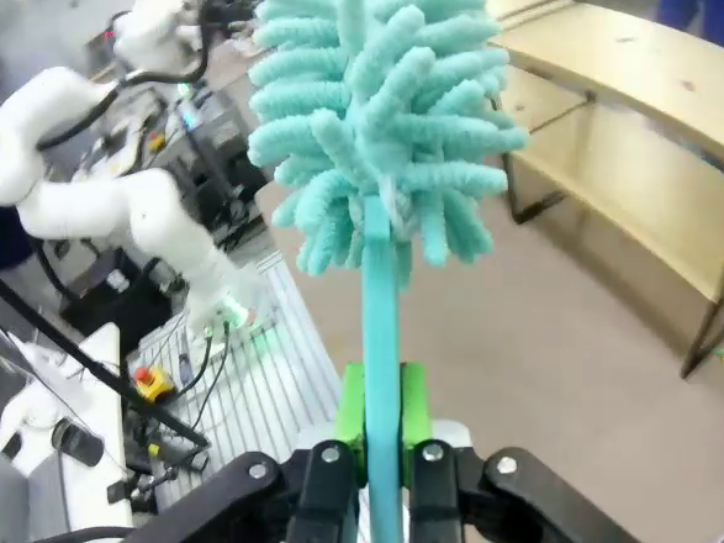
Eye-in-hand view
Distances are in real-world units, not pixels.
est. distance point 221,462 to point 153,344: 474 mm.
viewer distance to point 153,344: 1150 mm.
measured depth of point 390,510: 107 mm.
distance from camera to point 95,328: 2177 mm.
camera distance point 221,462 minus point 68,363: -226 mm.
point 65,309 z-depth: 2061 mm.
